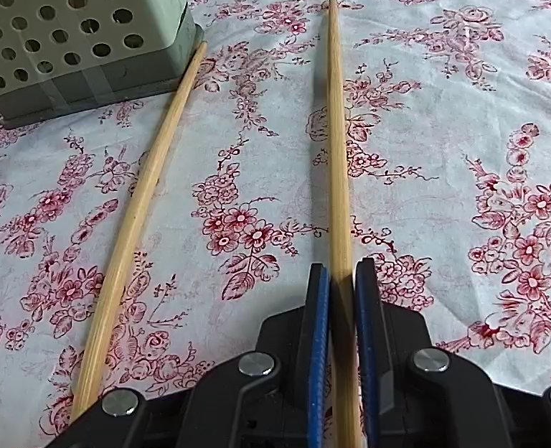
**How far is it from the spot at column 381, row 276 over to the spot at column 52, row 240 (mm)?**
Roughly 132 mm.

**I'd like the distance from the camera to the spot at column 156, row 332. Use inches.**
Roughly 5.5 in.

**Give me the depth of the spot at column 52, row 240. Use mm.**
Roughly 170 mm.

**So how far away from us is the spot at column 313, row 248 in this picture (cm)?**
Roughly 14.4 cm.

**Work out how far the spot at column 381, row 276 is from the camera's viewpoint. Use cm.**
Roughly 13.4 cm.

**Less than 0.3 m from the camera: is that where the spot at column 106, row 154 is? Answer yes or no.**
Yes.

